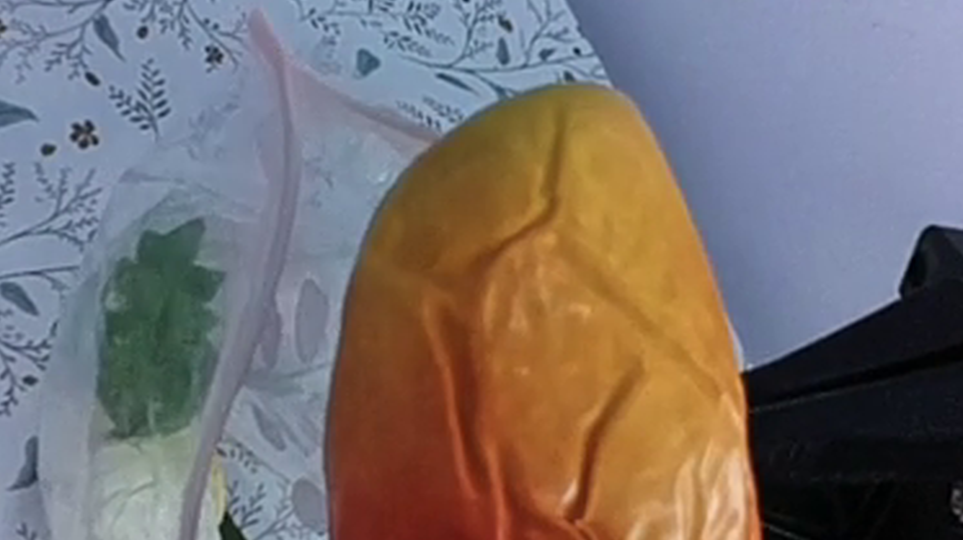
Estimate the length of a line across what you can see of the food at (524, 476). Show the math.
Physical size ≈ 4.5 cm
Endpoints: (331, 492), (748, 459)
Apparent size = √((748 − 331)² + (492 − 459)²) = 418 px
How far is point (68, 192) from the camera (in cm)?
39.8
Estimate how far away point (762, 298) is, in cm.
80.0
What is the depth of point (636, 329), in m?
0.09
